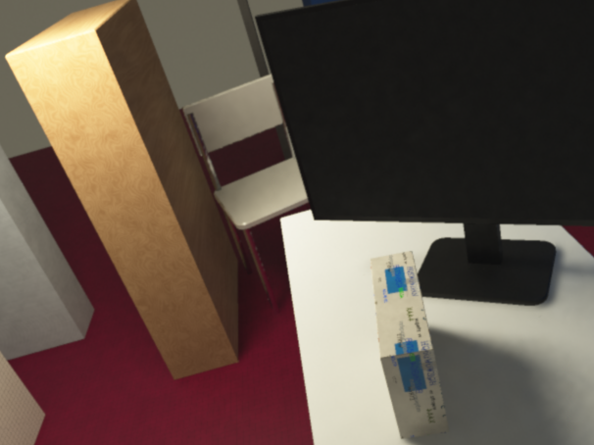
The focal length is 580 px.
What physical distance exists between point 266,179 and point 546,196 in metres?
1.733

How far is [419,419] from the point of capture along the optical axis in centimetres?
71.9

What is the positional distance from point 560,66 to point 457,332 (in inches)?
16.09

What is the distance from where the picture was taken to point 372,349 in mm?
895

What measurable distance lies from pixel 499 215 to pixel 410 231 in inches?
10.34

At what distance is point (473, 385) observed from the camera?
0.782m

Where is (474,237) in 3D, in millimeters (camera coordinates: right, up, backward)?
(301, -26, -965)

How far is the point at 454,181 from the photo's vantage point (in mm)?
912

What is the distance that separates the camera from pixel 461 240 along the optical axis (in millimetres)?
1063

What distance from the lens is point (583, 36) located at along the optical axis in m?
0.718

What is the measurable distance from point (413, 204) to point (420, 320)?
1.010 ft

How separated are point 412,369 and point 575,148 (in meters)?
0.397

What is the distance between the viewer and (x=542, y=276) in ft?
3.011

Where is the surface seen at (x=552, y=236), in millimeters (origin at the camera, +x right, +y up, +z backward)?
(458, -26, -1016)

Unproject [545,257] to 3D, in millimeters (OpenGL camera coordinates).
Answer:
(420, -59, -957)

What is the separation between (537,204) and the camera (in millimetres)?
870

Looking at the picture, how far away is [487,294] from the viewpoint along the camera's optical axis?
0.917 metres
